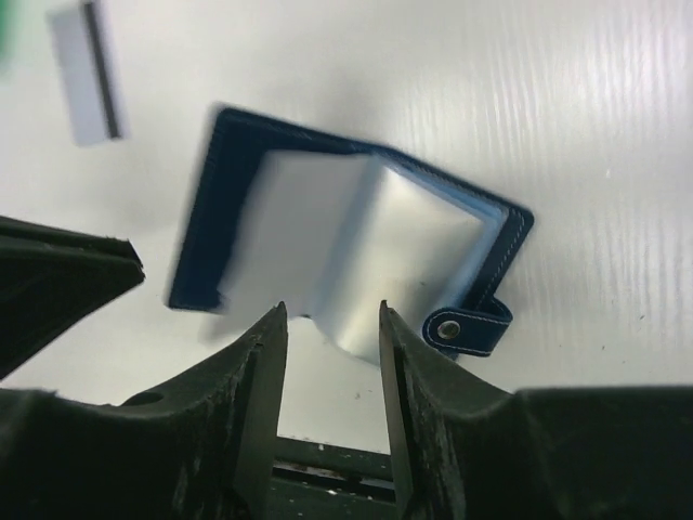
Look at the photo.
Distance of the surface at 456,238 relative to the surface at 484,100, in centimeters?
6.1 cm

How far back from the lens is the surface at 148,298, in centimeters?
29.8 cm

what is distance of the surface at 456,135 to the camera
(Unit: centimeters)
18.8 cm

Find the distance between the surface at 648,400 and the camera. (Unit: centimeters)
3.4 cm

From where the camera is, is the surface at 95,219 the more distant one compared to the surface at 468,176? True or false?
True

